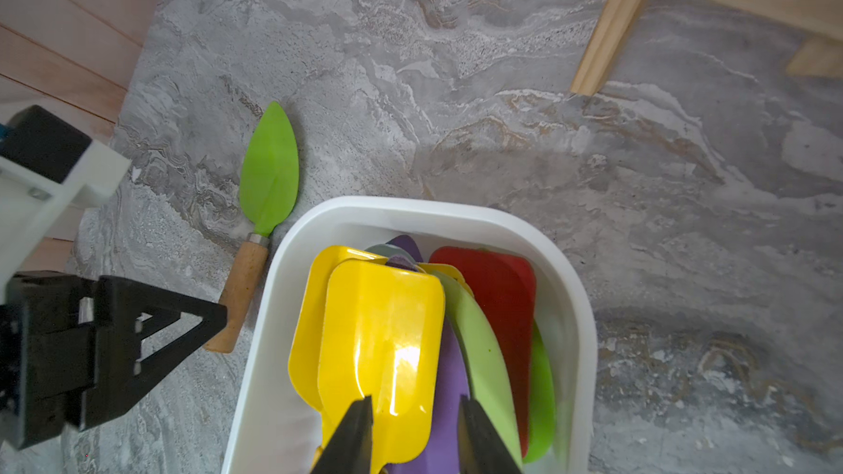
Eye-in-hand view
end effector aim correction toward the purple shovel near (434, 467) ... 0.7 cm to the right; 6.5 cm down
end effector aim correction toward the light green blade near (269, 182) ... 13.2 cm to the left; 0.1 cm up
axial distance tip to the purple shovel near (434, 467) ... 2.3 cm
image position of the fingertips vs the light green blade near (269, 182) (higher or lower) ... lower
